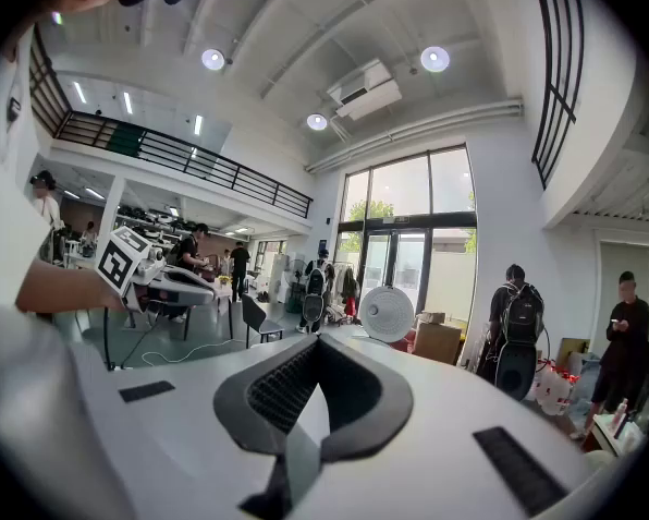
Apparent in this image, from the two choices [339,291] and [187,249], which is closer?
[187,249]

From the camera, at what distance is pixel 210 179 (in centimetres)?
341.2

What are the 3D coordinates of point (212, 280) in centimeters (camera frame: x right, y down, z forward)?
(-172.6, 33.3, 225.3)

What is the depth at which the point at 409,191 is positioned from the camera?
11.414ft

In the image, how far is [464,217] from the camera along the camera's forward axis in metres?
2.553

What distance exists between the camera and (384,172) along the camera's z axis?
4.043m

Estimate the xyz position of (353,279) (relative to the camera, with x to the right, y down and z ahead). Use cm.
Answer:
(66.9, 45.6, 377.6)

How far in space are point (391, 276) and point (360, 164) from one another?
3.241 m

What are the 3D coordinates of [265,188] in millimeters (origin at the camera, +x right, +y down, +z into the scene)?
(-1724, -2086, 4377)

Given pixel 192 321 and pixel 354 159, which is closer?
pixel 192 321

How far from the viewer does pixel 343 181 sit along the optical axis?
4843mm

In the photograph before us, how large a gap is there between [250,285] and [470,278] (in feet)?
23.770

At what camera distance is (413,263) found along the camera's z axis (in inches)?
127.54

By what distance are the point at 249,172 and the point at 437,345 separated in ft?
17.777

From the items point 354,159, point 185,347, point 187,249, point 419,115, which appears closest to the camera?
point 185,347

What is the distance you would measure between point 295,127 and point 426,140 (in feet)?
13.469

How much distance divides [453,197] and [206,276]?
15.539ft

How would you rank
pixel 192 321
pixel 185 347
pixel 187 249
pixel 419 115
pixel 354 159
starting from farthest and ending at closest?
pixel 354 159
pixel 419 115
pixel 192 321
pixel 187 249
pixel 185 347

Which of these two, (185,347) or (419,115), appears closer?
(185,347)

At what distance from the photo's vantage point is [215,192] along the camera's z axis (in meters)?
3.248

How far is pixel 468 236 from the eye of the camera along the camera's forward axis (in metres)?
2.514

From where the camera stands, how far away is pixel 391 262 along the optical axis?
357.0cm

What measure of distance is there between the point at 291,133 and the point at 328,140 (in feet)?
4.287
